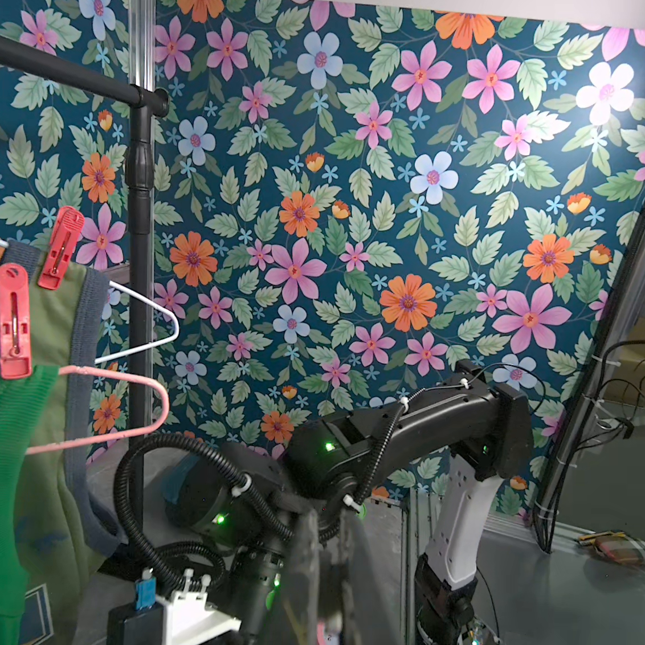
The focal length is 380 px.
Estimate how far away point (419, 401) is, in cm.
42.1
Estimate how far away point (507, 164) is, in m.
0.707
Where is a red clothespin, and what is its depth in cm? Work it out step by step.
Position in the image: (70, 219)
Opposite edges: (48, 288), (74, 208)
Span in the image = √((74 − 48)² + (288 − 208)²) = 84 px
Real span ≈ 5.8 cm
Distance from the camera = focal length × real span / span in the image = 380 × 5.8 / 84 = 26.2 cm
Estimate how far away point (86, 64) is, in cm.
66.1
